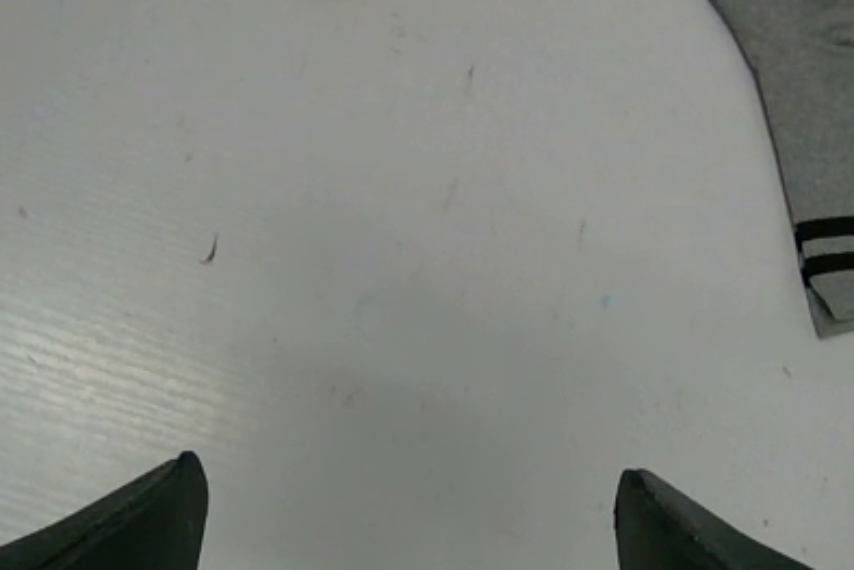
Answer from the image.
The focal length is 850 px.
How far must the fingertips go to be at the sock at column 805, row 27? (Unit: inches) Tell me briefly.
The separation between the fingertips and the sock at column 805, row 27 measures 16.2 inches.
